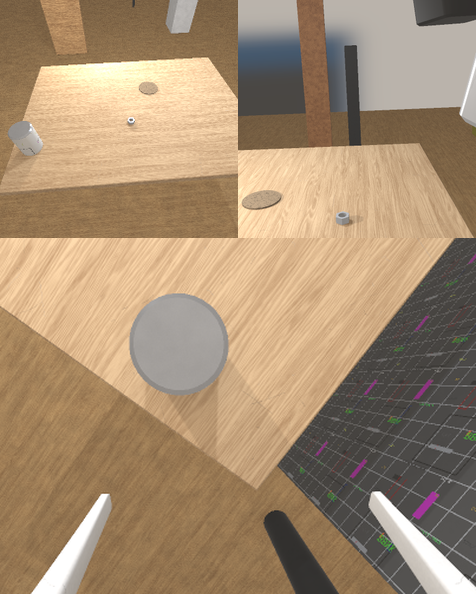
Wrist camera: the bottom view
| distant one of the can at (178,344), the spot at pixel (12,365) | The spot at pixel (12,365) |
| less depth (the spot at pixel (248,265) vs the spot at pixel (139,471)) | The spot at pixel (248,265) |
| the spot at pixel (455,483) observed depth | 51.8 cm |
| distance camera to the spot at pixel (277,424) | 37.1 cm |
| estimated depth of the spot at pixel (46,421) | 103.7 cm |
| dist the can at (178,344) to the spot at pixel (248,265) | 15.7 cm |
